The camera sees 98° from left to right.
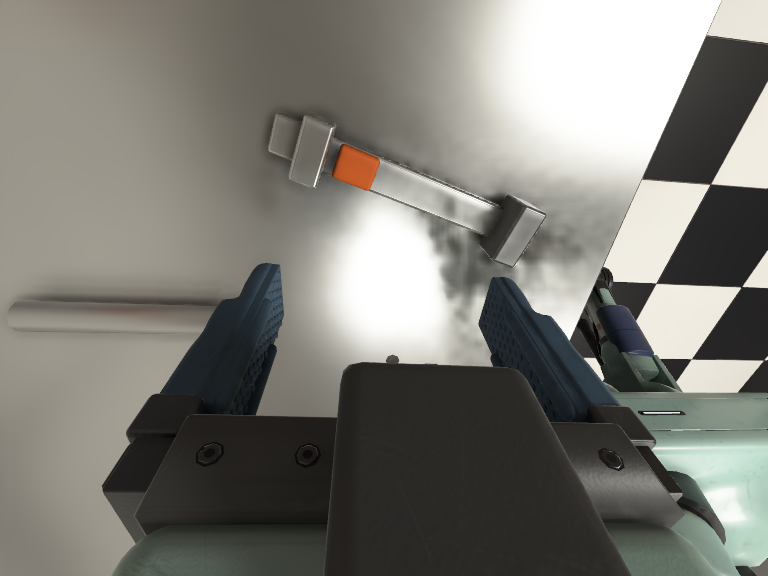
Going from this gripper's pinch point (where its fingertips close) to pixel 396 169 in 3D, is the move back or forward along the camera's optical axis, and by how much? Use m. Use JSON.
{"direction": "forward", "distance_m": 0.027}

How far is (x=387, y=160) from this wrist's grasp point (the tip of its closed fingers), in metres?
0.08

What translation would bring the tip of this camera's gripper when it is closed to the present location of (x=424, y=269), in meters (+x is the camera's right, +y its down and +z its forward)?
(0.026, -0.016, 0.069)

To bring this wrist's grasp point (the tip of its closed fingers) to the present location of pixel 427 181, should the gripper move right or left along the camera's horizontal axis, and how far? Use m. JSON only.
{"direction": "right", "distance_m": 0.024}

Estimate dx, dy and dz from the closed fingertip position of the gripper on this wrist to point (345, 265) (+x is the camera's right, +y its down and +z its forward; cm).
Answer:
(-2.6, -1.9, 6.3)

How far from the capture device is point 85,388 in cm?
25.5

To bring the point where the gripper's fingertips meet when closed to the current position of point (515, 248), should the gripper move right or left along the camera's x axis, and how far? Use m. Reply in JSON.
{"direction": "right", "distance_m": 0.075}

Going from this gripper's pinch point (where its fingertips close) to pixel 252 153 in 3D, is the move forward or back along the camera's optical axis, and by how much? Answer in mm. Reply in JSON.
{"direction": "forward", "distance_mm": 25}

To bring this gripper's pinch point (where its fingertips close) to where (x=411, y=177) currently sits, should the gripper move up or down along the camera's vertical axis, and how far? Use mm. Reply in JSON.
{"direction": "up", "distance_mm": 66}

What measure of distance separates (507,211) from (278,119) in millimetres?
135

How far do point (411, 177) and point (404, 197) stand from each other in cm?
1.2

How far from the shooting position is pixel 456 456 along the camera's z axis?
0.139 feet

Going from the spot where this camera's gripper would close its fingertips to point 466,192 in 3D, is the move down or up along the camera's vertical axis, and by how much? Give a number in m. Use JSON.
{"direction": "up", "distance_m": 0.059}

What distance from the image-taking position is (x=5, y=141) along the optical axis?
172 mm

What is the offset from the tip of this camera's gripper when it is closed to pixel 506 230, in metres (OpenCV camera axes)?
(0.069, -0.037, 0.034)

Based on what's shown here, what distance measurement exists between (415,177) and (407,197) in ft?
0.04

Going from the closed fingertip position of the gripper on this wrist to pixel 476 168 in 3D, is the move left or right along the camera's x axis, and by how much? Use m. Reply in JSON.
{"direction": "right", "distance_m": 0.053}

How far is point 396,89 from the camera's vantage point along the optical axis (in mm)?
174

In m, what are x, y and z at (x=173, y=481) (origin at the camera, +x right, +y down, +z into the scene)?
(-0.036, 0.033, 0.057)

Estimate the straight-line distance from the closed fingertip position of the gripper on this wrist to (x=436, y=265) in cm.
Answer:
7.8
